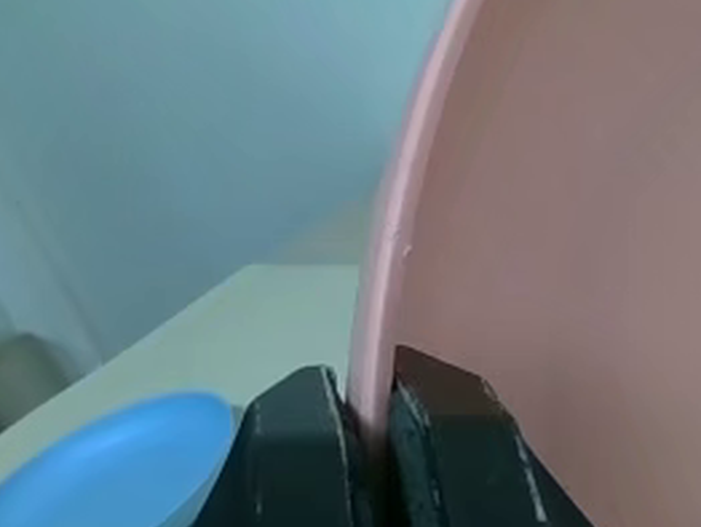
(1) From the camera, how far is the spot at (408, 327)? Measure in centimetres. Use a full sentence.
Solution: From the lens, the spot at (408, 327) is about 10.2 centimetres away.
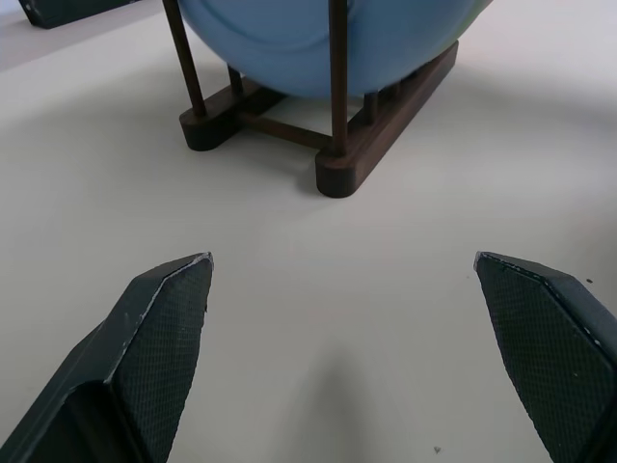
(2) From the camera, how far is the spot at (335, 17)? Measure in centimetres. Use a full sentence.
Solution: From the lens, the spot at (335, 17) is about 15.2 centimetres away.
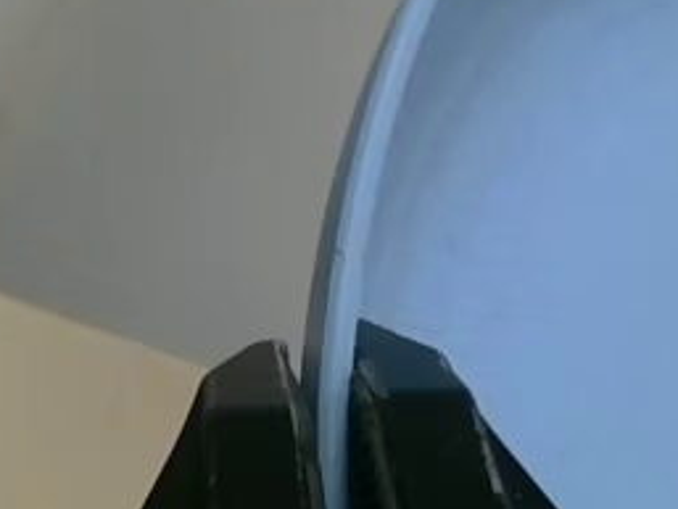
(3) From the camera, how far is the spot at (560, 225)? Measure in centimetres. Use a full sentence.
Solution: From the lens, the spot at (560, 225) is about 13.0 centimetres away.
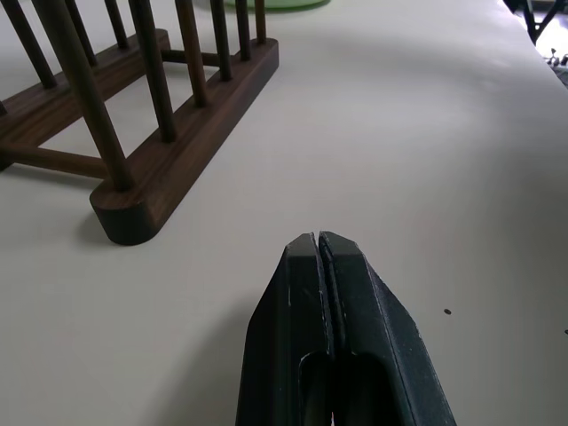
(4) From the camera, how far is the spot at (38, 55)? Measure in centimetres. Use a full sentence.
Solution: From the lens, the spot at (38, 55) is about 21.0 centimetres away.
